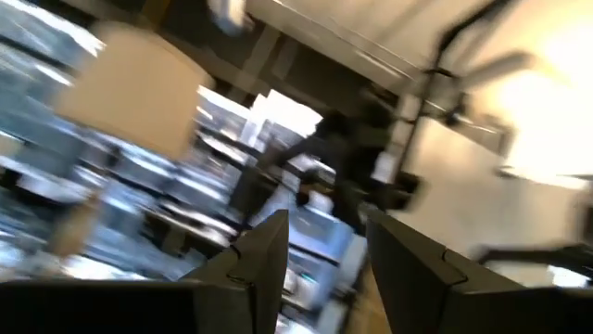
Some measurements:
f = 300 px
[request] Tell which is farther away: the point at (x=375, y=162) or the point at (x=57, y=132).
[reply] point at (x=57, y=132)
[request] Distance from camera to the point at (x=126, y=181): does it exceed 400 cm? Reply YES or NO.
[reply] NO.
[request] Depth estimate for the point at (x=243, y=87), please. In cm, please.
[reply] 349
[request] distance camera the point at (x=420, y=30)
In cm, please.
[reply] 290
[request] how far away is the point at (x=510, y=199) from the camera in this shot
In cm, please.
[reply] 332
[request] From the camera, how far is the point at (x=353, y=43), in cm?
[reply] 344
